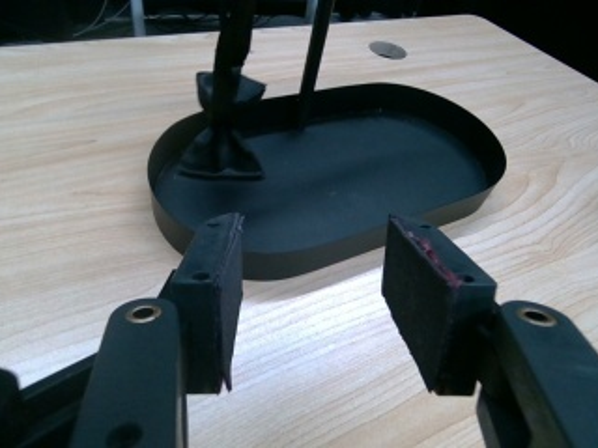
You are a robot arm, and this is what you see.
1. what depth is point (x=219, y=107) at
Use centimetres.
Approx. 25.4cm.
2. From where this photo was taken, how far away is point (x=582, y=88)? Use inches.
Approx. 21.3in.
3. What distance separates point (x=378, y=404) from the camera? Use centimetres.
Approx. 21.6cm.
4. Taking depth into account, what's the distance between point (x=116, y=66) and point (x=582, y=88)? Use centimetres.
Approx. 56.7cm.
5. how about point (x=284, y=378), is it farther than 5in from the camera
Yes.
